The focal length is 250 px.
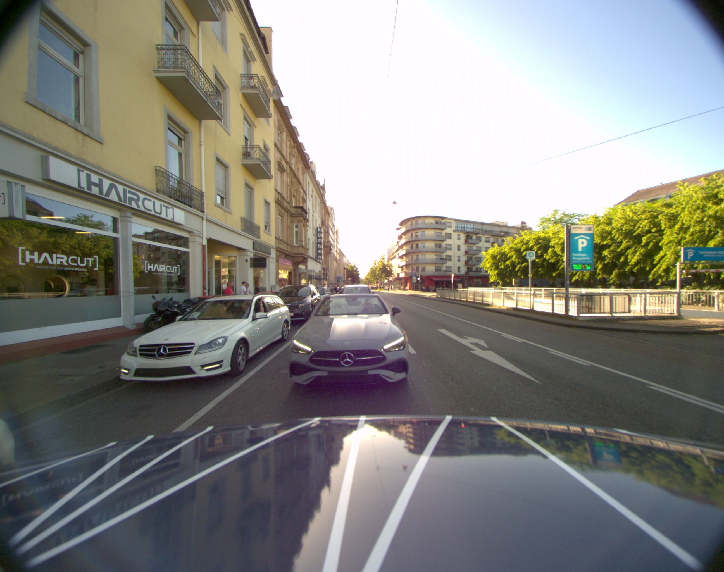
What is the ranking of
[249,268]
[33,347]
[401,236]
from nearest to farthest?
[33,347], [249,268], [401,236]

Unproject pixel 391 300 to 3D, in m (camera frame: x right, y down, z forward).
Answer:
(2.84, 1.19, 25.69)

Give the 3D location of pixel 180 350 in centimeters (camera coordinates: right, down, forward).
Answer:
(-286, 97, 396)

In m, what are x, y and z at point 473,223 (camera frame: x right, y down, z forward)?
(29.13, -17.39, 67.31)

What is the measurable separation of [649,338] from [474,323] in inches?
200

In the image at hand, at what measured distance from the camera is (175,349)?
3992mm

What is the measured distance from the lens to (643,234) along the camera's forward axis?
17875 mm

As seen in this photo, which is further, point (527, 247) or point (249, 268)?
point (527, 247)

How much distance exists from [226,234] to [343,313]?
921cm

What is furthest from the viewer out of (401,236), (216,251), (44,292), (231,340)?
(401,236)

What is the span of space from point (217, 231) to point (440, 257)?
55886mm

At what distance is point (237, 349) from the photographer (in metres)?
4.65

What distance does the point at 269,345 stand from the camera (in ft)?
20.2

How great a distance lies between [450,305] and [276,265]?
13.9 meters

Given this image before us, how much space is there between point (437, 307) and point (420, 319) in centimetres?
684

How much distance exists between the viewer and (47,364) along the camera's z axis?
5287 millimetres

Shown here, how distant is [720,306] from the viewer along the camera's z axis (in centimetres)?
1380

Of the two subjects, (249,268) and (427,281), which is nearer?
(249,268)

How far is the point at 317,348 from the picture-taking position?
361 cm

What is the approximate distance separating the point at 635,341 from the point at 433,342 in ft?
19.7

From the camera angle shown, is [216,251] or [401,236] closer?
[216,251]

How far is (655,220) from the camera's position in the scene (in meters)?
17.5

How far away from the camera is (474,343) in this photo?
7.15 meters
